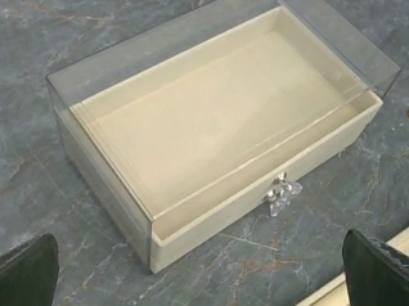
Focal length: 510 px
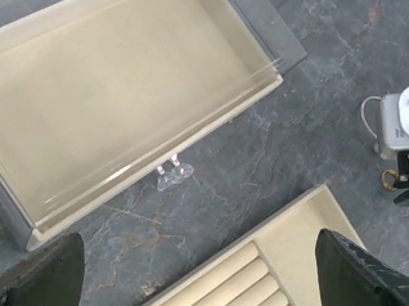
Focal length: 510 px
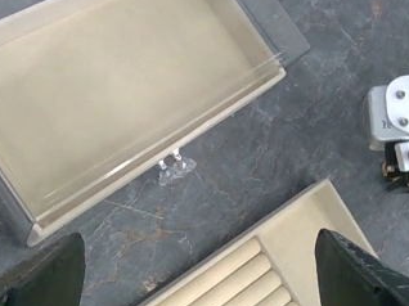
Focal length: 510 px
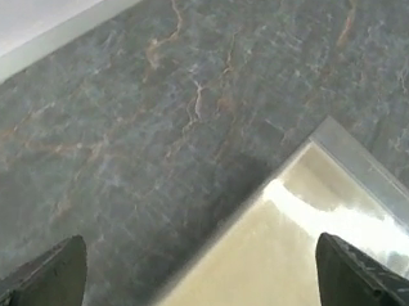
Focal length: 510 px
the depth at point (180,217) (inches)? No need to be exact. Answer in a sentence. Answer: Point (180,217) is at a depth of 17 in.
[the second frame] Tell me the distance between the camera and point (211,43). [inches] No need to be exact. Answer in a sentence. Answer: Measured from the camera, point (211,43) is 17 in away.
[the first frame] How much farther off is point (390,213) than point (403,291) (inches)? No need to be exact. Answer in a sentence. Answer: Point (390,213) is more remote from the camera than point (403,291) by 13 in.
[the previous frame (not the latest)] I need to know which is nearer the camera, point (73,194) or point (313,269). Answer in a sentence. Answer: Between point (73,194) and point (313,269), the one more in the foreground is point (73,194).
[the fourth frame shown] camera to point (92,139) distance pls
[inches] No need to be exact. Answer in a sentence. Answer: As far as I can tell, point (92,139) is 18 in from the camera.
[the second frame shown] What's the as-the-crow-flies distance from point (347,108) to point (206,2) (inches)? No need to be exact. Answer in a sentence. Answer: A string stretched from point (347,108) to point (206,2) would measure 7 in.
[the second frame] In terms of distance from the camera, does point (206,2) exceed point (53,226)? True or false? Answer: True.
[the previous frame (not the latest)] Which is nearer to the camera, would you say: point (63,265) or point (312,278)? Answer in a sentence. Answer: Checking point (63,265) against point (312,278), the one with less depth is point (63,265).
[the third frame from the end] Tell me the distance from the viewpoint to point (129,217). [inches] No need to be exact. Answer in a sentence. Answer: Point (129,217) is at a depth of 16 in.
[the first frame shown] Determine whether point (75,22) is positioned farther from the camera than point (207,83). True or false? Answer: True.
